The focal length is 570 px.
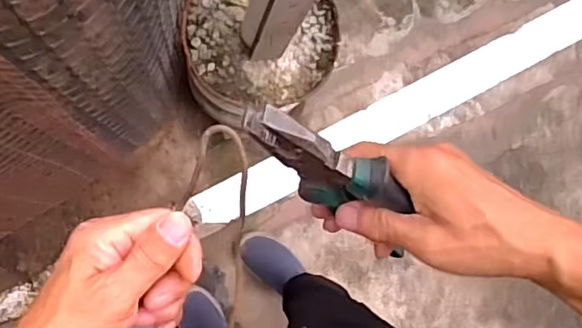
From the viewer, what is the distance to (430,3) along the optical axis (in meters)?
1.483

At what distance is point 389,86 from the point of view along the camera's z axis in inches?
57.11

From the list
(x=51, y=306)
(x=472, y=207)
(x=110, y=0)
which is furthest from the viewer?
(x=110, y=0)

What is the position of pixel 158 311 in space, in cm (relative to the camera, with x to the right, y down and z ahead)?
(-7.6, 8.5, 31.8)

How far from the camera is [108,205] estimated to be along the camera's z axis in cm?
130.6

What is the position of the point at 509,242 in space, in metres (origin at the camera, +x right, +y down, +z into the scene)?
(0.118, 0.043, 0.314)

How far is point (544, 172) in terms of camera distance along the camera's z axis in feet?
4.849

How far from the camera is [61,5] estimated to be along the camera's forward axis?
1.725ft

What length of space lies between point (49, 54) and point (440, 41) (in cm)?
111.1

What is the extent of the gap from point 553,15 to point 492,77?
0.744ft

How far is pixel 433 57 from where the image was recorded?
148.8cm

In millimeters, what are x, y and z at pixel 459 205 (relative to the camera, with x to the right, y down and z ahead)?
(93, 24, 320)

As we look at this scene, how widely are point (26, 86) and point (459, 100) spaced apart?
1105mm

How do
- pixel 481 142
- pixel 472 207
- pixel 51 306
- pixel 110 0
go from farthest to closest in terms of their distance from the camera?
pixel 481 142 → pixel 110 0 → pixel 472 207 → pixel 51 306

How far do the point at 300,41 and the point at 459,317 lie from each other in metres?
0.794

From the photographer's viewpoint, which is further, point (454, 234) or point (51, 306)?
point (454, 234)

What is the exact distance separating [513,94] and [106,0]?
117.9cm

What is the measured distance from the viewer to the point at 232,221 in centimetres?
134.7

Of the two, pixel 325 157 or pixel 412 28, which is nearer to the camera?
pixel 325 157

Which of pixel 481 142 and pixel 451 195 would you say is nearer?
pixel 451 195

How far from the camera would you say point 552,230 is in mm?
323

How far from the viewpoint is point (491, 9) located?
59.25 inches

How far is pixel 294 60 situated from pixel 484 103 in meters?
0.630
